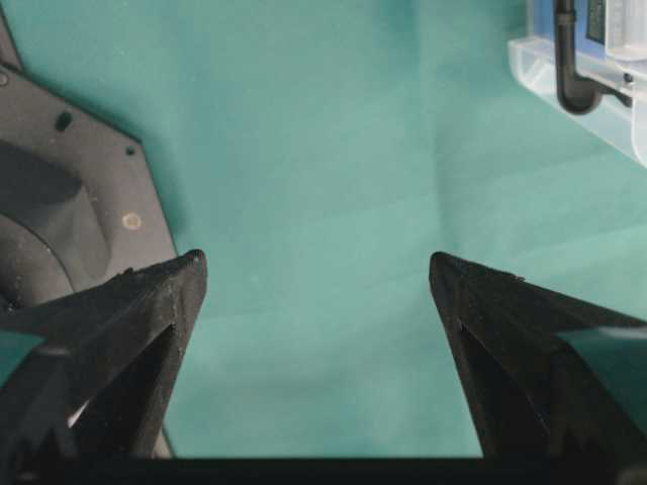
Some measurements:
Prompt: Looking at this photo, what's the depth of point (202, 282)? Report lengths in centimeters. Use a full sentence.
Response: Seen from the camera, point (202, 282) lies at a depth of 16.0 cm.

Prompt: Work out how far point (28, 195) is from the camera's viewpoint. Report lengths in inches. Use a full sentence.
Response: The distance from the camera to point (28, 195) is 15.3 in.

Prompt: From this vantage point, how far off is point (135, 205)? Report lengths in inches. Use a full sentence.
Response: Looking through the camera, point (135, 205) is about 16.1 in away.

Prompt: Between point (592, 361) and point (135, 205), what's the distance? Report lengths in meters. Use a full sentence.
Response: The direct distance between point (592, 361) and point (135, 205) works out to 0.354 m.

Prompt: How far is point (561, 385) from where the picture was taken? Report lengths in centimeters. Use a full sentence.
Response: In camera coordinates, point (561, 385) has a depth of 9.1 cm.

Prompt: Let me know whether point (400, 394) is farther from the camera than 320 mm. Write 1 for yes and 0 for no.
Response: 1

